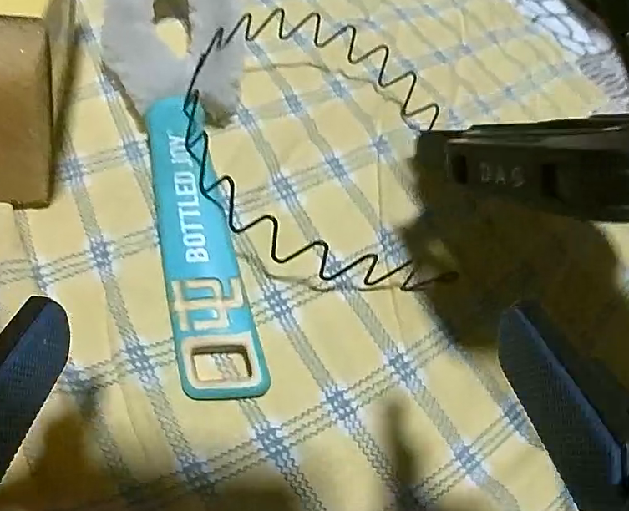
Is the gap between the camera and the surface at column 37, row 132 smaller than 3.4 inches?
nope
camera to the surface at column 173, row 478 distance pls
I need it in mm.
157 millimetres from the camera.
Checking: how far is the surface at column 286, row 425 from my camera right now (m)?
Approximately 0.176 metres.
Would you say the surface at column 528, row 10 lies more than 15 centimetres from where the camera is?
yep
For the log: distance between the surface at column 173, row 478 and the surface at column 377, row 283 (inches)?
About 4.4 inches, straight-line.
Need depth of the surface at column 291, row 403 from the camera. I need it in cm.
The camera is 18.0 centimetres from the surface at column 291, row 403.
